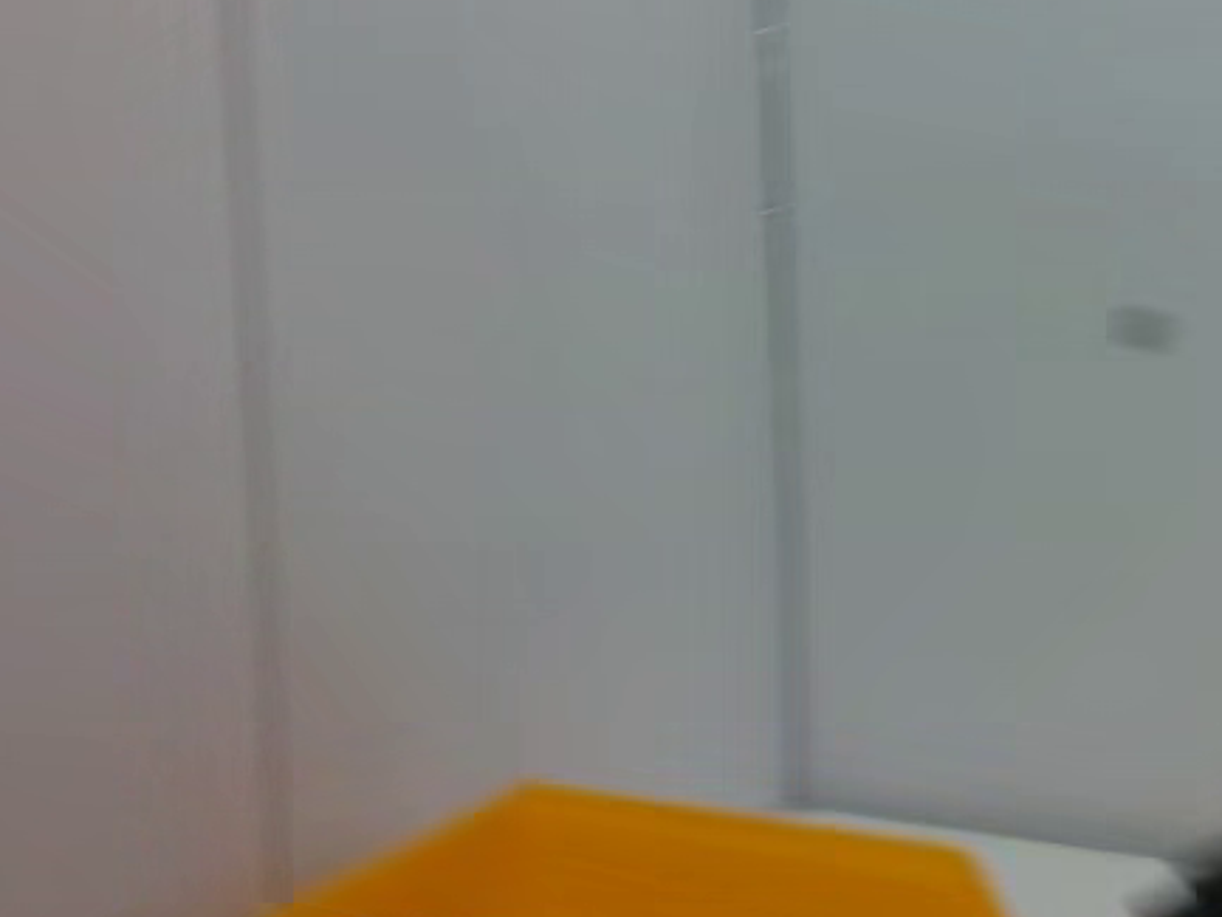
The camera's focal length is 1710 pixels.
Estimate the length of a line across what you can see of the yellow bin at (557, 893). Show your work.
True size ≈ 21.9 cm
Edges: (317, 890), (989, 890)
Apparent size = 989 - 317 = 672 px
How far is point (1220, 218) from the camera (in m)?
0.841
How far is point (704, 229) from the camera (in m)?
0.865
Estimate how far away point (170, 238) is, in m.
0.578
